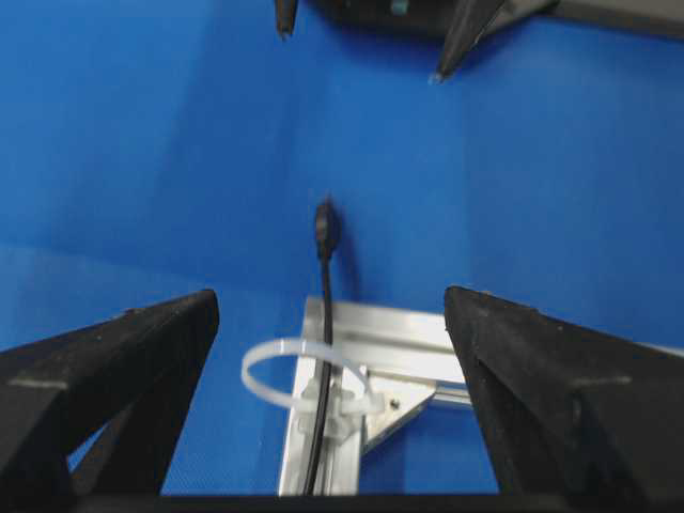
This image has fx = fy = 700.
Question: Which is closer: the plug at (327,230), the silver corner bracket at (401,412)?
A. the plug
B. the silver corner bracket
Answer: B.

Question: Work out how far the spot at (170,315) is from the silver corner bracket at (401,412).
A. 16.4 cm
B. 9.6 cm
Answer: A.

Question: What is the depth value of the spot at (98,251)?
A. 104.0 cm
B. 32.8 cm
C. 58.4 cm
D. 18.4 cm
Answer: B.

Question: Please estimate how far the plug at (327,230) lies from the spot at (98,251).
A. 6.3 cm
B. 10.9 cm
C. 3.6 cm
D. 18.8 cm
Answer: B.

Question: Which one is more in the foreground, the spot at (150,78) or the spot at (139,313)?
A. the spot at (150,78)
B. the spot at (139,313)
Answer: B.

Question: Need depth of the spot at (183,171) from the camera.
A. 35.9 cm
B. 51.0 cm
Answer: A.

